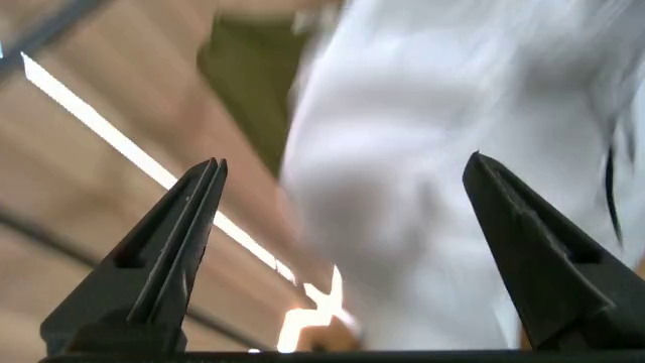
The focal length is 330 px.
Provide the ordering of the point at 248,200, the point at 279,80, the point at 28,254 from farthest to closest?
1. the point at 248,200
2. the point at 28,254
3. the point at 279,80

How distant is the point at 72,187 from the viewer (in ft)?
2.148

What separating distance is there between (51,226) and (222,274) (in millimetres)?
457

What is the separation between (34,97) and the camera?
1.761ft

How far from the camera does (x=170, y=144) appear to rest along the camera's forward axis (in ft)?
2.284

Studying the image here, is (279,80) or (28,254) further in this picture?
(28,254)

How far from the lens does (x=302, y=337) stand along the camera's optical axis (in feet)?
3.999

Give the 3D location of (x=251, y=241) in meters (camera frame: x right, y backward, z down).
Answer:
(-0.185, -0.918, 0.164)

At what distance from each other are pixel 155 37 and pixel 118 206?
0.376m

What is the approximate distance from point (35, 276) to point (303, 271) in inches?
27.60

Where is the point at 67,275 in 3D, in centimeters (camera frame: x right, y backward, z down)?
(-54.5, -70.5, 20.2)

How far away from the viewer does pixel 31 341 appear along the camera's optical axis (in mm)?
721

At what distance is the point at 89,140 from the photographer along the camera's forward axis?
1.980 feet

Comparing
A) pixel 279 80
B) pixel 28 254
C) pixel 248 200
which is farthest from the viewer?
pixel 248 200

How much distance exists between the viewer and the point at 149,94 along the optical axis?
65.1 centimetres

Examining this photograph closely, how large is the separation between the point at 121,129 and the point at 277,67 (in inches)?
13.76

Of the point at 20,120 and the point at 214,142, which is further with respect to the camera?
the point at 214,142

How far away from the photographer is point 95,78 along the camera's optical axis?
576 mm

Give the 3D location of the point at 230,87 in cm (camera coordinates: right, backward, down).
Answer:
(-14.8, -55.2, -16.2)

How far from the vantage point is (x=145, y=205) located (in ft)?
2.419

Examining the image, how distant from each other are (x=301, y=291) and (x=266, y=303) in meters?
0.129

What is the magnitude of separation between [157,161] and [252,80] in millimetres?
303
